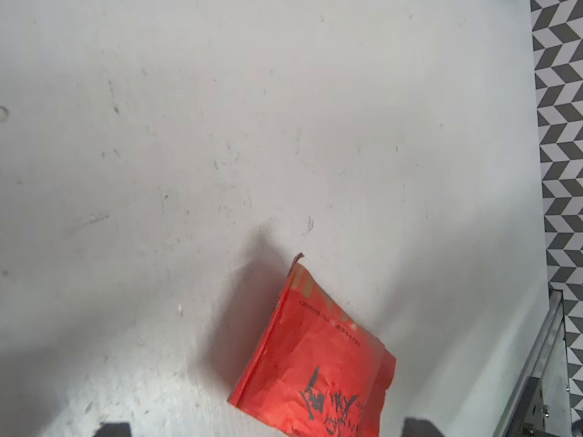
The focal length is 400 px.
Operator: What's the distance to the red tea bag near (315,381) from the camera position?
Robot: about 0.152 m
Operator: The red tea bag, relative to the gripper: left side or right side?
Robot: right
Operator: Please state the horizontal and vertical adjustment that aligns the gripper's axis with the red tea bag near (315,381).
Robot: 0.025 m right and 0.036 m down
